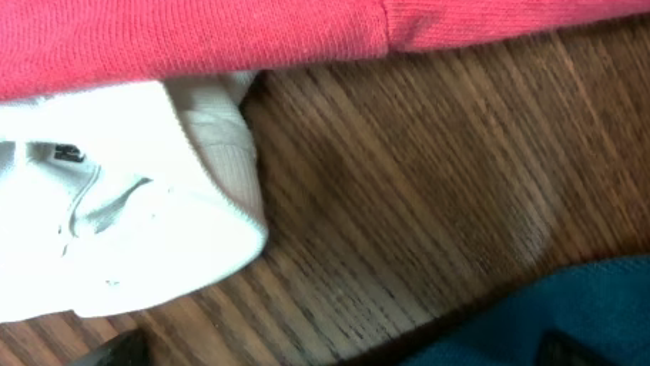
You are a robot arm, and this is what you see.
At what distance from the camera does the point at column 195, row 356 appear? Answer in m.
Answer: 0.099m.
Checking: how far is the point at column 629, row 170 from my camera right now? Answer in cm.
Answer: 8.5cm.
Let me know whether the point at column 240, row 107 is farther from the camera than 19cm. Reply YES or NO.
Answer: NO.
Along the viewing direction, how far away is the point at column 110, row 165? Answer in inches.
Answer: 2.9in.
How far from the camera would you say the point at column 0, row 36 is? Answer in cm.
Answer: 6.7cm.
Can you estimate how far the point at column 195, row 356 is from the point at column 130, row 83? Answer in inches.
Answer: 2.4in.
